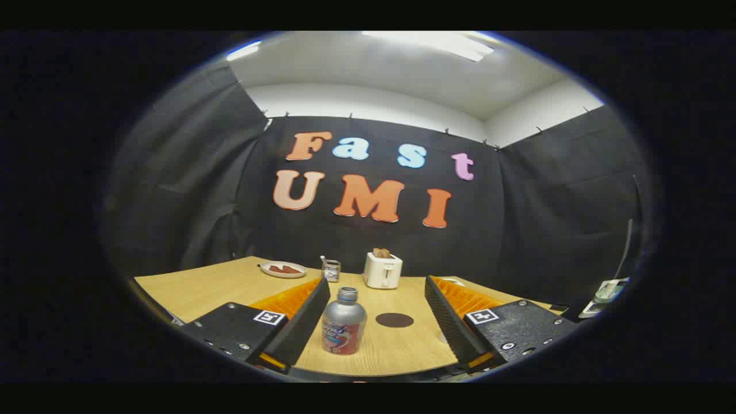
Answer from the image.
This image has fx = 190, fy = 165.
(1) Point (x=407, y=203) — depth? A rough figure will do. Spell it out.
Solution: ninety-two centimetres
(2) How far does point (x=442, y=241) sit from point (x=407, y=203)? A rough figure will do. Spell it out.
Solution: twenty-nine centimetres
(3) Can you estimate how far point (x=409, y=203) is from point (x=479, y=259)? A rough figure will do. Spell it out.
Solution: fifty-six centimetres
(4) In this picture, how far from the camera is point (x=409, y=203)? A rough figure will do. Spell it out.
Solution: ninety-two centimetres
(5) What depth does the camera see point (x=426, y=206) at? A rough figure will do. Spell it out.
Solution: ninety-three centimetres
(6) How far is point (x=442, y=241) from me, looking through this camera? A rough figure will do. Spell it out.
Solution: ninety-one centimetres
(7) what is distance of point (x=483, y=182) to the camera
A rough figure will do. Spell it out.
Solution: ninety-nine centimetres
